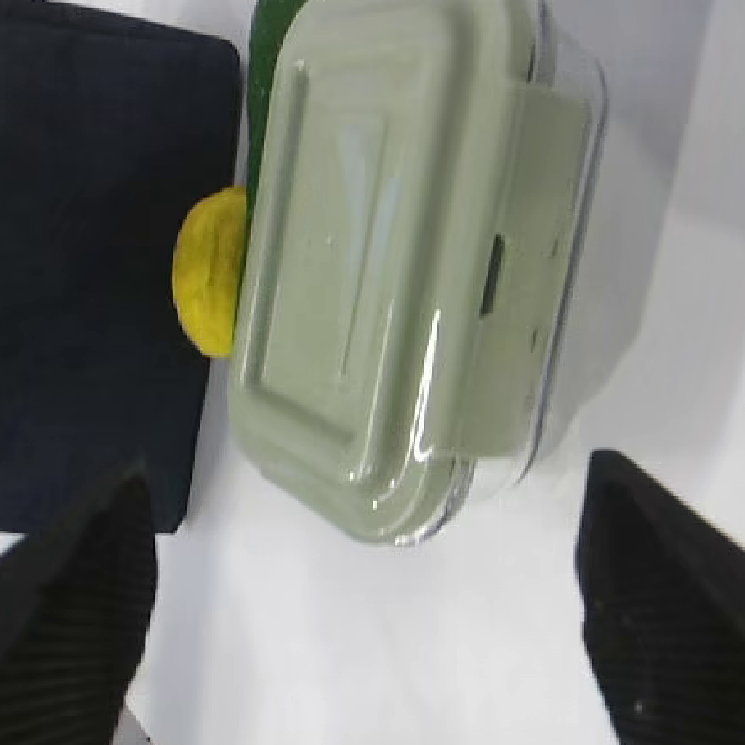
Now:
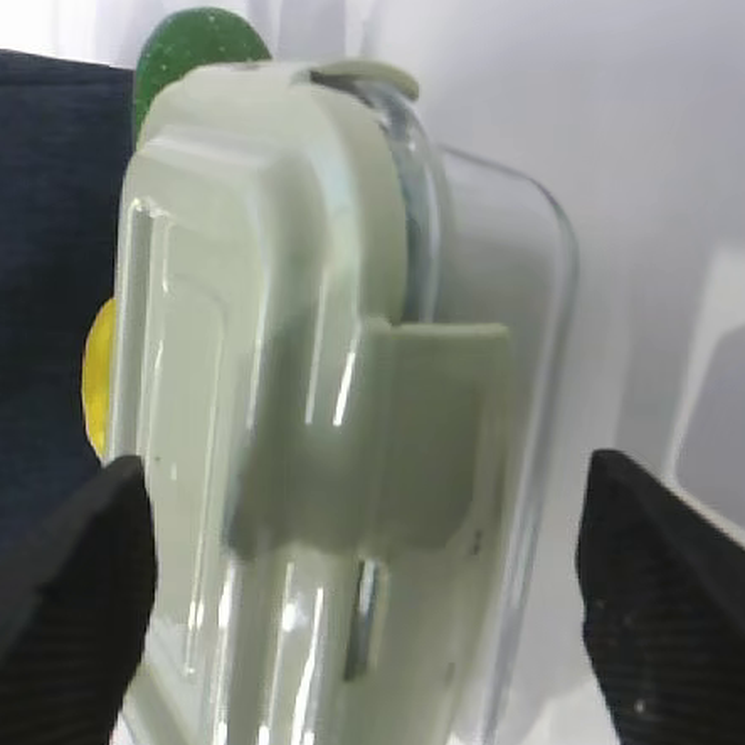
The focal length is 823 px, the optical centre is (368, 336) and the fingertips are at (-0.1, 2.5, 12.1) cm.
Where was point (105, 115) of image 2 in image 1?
[184, 66]
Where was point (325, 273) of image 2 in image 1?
[481, 54]
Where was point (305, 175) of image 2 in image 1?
[464, 3]
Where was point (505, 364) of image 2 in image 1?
[581, 125]
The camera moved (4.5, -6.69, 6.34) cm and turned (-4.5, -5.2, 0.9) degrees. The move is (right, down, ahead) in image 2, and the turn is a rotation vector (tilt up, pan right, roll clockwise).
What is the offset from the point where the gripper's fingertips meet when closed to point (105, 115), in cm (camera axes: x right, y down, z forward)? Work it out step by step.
In image 1: (184, 66)
Lens distortion: small
Corrected for the turn = (184, 66) rotated by (4.5, 5.2, -0.9) degrees = (252, 0)
Shift in x = 252 − 105 = 147 px
Pixels from centre = 252 − 368 = -116 px
Depth = (focal length × move right − pixels from centre × move ahead) / shift = (823 × 4.5 − (-116) × 6.34) / 147 = (3703.5 − (-735.44)) / 147 = 4438.94 / 147 = 30.2 cm
Right of the camera = (x − centre x) × depth / focal length = (105 − 368) × 30.2 / 823 = -9.7 cm
Down from the camera = (y − centre y) × depth / focal length = (115 − 336) × 30.2 / 823 = -8.1 cm
Offset = (right, down, depth) − fingertips = (-9.7, -8.1, 30.2) − (-0.1, 2.5, 12.1) = (-9.6, -10.6, 18.1) cm
If I closed now, would that point be between the fingertips? no
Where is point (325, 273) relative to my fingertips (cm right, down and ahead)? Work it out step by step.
In image 1: (481, 54)
Lens distortion: small
Corrected for the turn = (481, 54) rotated by (4.5, 5.2, -0.9) degrees = (558, -28)
Shift in y = -28 − 273 = -301 px
Pixels from centre = -28 − 336 = -364 px
Depth = (focal length × move down − pixels from centre × move ahead) / shift = (823 × (-6.69) − (-364) × 6.34) / (-301) = (-5505.87 − (-2307.76)) / (-301) = -3198.11 / (-301) = 10.6 cm
Right of the camera = (x − centre x) × depth / focal length = (325 − 368) × 10.6 / 823 = -0.6 cm
Down from the camera = (y − centre y) × depth / focal length = (273 − 336) × 10.6 / 823 = -0.8 cm
Offset = (right, down, depth) − fingertips = (-0.6, -0.8, 10.6) − (-0.1, 2.5, 12.1) = (-0.5, -3.3, -1.5) cm
If I closed now, would that point be between the fingertips? no
